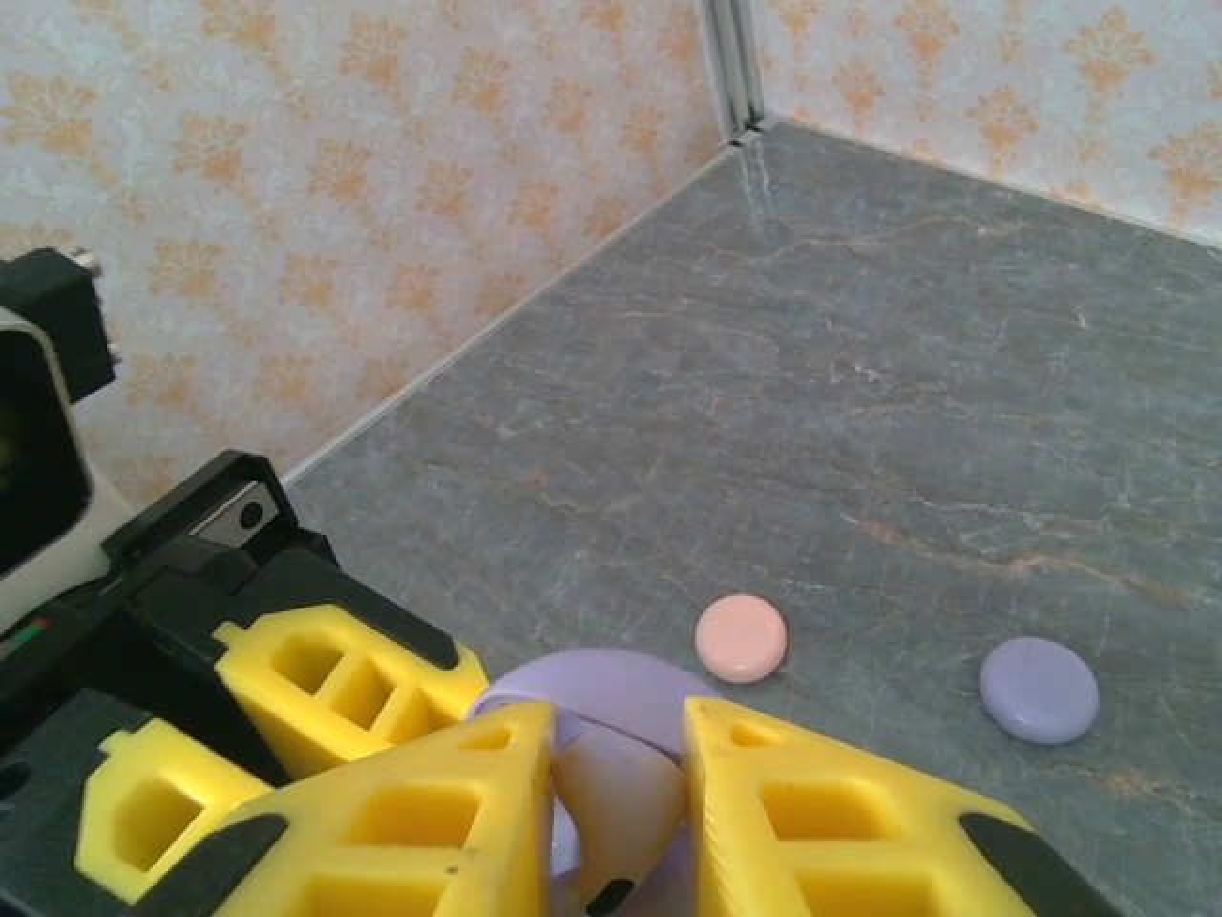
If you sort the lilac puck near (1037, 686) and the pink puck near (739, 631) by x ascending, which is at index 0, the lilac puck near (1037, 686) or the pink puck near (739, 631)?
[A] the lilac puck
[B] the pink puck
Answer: [B] the pink puck
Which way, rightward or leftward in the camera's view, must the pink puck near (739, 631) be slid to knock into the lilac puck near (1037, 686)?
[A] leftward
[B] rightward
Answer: [B] rightward
